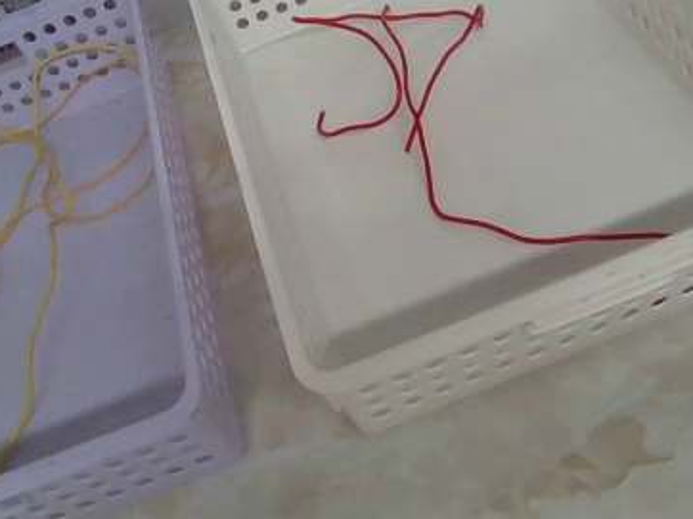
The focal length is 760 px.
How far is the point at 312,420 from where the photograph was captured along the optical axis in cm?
37.1

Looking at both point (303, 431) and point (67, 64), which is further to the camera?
point (67, 64)

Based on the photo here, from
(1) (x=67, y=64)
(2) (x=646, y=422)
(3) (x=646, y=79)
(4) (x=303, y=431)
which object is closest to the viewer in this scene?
(2) (x=646, y=422)

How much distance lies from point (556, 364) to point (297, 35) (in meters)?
0.30

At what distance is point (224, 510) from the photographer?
35.7cm

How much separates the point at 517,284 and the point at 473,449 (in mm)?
87

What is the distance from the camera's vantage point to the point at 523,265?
0.39 m

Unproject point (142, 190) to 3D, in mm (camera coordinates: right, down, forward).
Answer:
(-131, -45, 482)

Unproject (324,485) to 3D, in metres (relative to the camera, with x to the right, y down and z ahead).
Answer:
(-0.010, 0.103, 0.352)

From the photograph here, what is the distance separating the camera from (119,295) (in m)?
0.44

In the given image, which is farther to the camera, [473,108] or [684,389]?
[473,108]

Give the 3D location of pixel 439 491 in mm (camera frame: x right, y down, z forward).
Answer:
(41, 102, 338)

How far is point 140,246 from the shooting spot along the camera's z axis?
1.501ft

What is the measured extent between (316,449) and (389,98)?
22.6 centimetres

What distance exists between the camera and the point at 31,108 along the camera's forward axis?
540mm

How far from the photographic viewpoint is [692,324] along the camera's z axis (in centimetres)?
35.0

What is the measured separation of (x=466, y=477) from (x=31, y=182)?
0.35 m

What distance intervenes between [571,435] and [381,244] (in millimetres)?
141

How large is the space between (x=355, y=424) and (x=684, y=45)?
0.872 ft

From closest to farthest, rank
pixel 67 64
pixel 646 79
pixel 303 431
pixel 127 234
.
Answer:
pixel 303 431 → pixel 646 79 → pixel 127 234 → pixel 67 64

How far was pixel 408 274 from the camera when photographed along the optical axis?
0.40 meters

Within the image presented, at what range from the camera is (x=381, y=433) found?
0.36m

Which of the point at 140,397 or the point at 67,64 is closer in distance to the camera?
the point at 140,397
